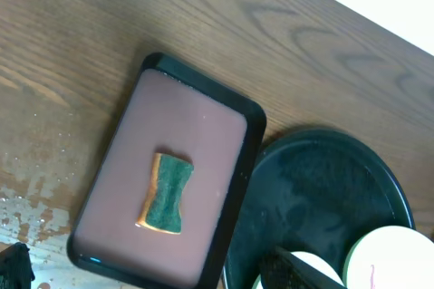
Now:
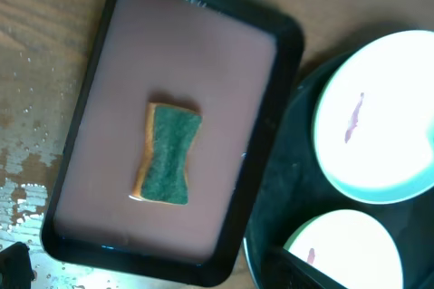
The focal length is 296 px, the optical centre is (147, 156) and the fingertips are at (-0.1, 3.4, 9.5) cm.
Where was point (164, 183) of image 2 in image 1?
[163, 214]
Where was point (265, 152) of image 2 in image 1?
[240, 197]
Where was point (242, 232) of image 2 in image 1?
[222, 261]
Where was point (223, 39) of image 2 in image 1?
[209, 114]
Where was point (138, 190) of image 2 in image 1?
[143, 218]
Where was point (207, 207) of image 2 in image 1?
[195, 238]
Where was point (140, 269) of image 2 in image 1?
[140, 286]
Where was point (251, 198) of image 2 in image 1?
[230, 231]
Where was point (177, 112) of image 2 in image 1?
[176, 161]
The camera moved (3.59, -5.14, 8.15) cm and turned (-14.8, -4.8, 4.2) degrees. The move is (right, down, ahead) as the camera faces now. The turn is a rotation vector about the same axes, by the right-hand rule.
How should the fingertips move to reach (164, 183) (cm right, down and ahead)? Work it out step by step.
In image 1: (163, 214)
Lens distortion: small
Corrected for the turn = (163, 214) rotated by (14.8, 4.8, -4.2) degrees = (189, 135)
Disparity in y = 135 - 183 = -48 px
Pixels from centre = 135 - 156 = -21 px
Depth = (focal length * move down - pixels from centre * move ahead) / disparity = (296 * (-5.14) - (-21) * 8.15) / (-48) = (-1521.44 - (-171.15)) / (-48) = -1350.29 / (-48) = 28.1 cm
Right of the camera = (x - centre x) * depth / focal length = (164 - 147) * 28.1 / 296 = 1.6 cm
Down from the camera = (y - centre y) * depth / focal length = (183 - 156) * 28.1 / 296 = 2.6 cm
From the fingertips = (right, down, depth) - fingertips = (1.6, 2.6, 28.1) - (-0.1, 3.4, 9.5) = (1.7, -0.8, 18.6) cm
Would closing now pinch that exact spot? no
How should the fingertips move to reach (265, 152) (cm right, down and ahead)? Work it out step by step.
In image 1: (240, 197)
Lens distortion: small
Corrected for the turn = (240, 197) rotated by (14.8, 4.8, -4.2) degrees = (268, 112)
Disparity in y = 112 - 152 = -40 px
Pixels from centre = 112 - 156 = -44 px
Depth = (focal length * move down - pixels from centre * move ahead) / disparity = (296 * (-5.14) - (-44) * 8.15) / (-40) = (-1521.44 - (-358.6)) / (-40) = -1162.84 / (-40) = 29.1 cm
Right of the camera = (x - centre x) * depth / focal length = (265 - 147) * 29.1 / 296 = 11.6 cm
Down from the camera = (y - centre y) * depth / focal length = (152 - 156) * 29.1 / 296 = -0.4 cm
From the fingertips = (right, down, depth) - fingertips = (11.6, -0.4, 29.1) - (-0.1, 3.4, 9.5) = (11.7, -3.8, 19.6) cm
Would closing now pinch that exact spot? no
